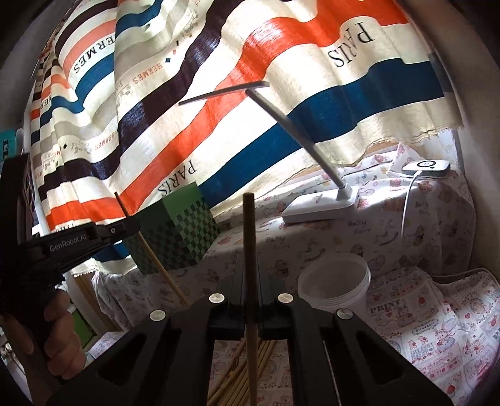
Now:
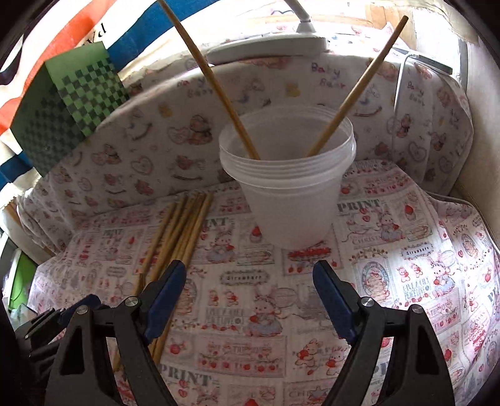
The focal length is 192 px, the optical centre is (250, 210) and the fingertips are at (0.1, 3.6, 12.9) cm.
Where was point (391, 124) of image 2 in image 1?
[407, 240]
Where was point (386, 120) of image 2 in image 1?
[403, 239]
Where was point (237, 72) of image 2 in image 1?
[303, 234]
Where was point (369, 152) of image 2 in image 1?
[395, 264]
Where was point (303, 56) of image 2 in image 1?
[342, 218]
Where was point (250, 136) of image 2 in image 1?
[314, 277]
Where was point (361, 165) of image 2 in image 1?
[389, 276]
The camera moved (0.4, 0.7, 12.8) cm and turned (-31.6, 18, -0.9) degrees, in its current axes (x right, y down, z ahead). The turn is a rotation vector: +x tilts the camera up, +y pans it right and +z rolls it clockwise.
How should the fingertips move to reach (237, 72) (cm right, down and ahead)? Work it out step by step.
Match in image 1: (303, 234)
Lens distortion: too large to triangulate
Depth by eye ≈ 14.7 cm
Right of the camera ≈ -1.2 cm
Down from the camera ≈ -13.1 cm
From the fingertips = (right, down, depth) − fingertips = (-1.2, -13.1, 14.7) − (0.1, 3.6, 12.9) = (-1.3, -16.7, 1.8) cm
Would the fingertips close on that exact spot? no
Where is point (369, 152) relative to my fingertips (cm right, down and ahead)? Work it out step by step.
Match in image 1: (395, 264)
Lens distortion: too large to triangulate
Depth by eye ≈ 21.3 cm
Right of the camera ≈ 16.0 cm
Down from the camera ≈ -7.8 cm
From the fingertips = (right, down, depth) − fingertips = (16.0, -7.8, 21.3) − (0.1, 3.6, 12.9) = (15.9, -11.4, 8.4) cm
Would the fingertips close on that exact spot? no
